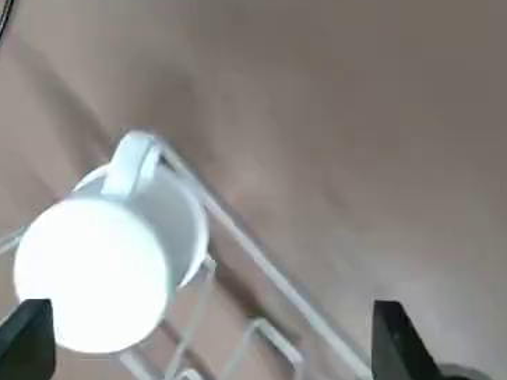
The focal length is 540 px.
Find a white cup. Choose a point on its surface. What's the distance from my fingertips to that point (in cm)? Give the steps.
Where the fingertips would meet: at (216, 309), depth ≈ 15.6 cm
White cup: at (111, 252), depth ≈ 21.8 cm
Ahead = object depth - fingertip depth = 21.8 - 15.6 = 6.2 cm
Right of the fingertips ≈ -4.6 cm
Down from the fingertips ≈ -0.3 cm
Total distance = √(ahead² + right² + down²) = √(6.2² + (-4.6)² + (-0.3)²) = 7.7 cm
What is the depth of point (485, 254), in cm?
35.0
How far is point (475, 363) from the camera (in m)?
0.359
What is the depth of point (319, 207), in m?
0.366
